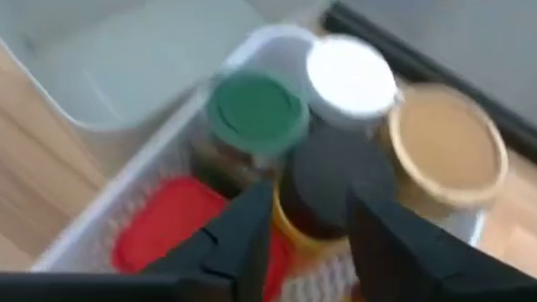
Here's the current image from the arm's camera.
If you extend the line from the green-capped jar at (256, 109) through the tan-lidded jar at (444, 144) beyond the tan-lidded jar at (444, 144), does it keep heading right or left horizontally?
right
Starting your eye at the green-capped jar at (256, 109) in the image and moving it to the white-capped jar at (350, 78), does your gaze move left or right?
right
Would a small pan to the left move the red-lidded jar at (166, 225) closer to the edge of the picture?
no
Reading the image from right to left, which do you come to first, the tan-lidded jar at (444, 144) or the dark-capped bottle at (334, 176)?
the tan-lidded jar
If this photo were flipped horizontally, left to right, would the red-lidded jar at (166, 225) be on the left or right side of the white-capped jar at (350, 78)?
right
